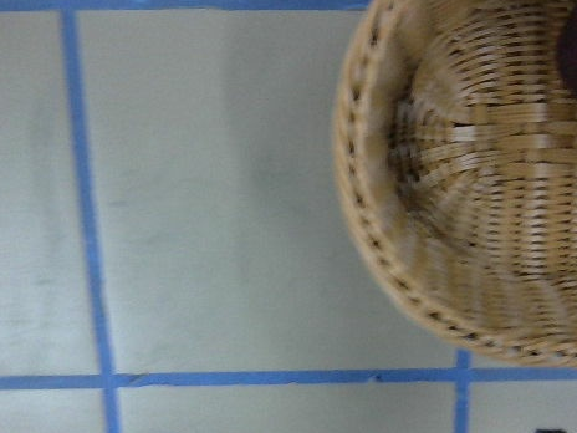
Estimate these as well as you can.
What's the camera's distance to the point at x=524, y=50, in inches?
13.4 inches

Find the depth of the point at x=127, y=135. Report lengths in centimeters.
37.9 centimeters

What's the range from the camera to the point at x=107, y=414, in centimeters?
41.3 centimeters

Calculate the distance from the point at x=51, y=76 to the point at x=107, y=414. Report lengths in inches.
9.2 inches

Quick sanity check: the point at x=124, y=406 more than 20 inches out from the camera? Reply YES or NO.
NO

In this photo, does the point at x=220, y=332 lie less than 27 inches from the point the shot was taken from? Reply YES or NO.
YES

